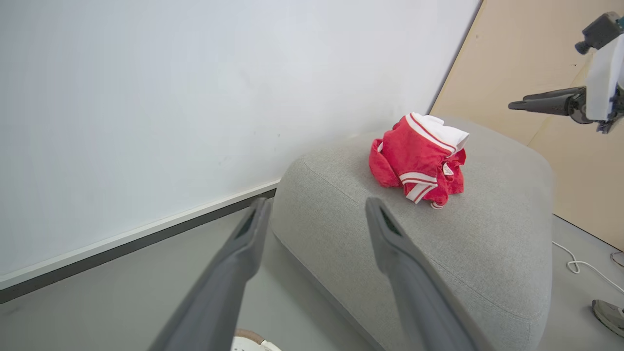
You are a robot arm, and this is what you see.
Question: How much depth separates the clothing at (419, 164) from the beige panel at (546, 58)?
a: 13.9 inches b: 28.4 inches
Answer: b

Question: I want to know how far the seat at (487, 233) is from the camera.
a: 16.4 inches b: 56.6 inches c: 8.8 inches d: 30.4 inches
Answer: a

Question: depth of pixel (188, 18)
a: 9.1 inches b: 4.8 inches c: 17.1 inches
Answer: c

Question: Depth of pixel (345, 311) from the viewer?
a: 21.1 inches b: 12.4 inches c: 35.7 inches
Answer: a

Question: Which has the larger distance to the camera, pixel (497, 87) or pixel (524, 175)?
a: pixel (524, 175) b: pixel (497, 87)
Answer: b

Question: How far off is pixel (451, 34) from whoever took this picture?
a: 85.7 inches b: 50.0 inches c: 147.1 inches
Answer: b

Question: Which is farther out, pixel (341, 49) or pixel (299, 193)?
a: pixel (299, 193) b: pixel (341, 49)
Answer: b

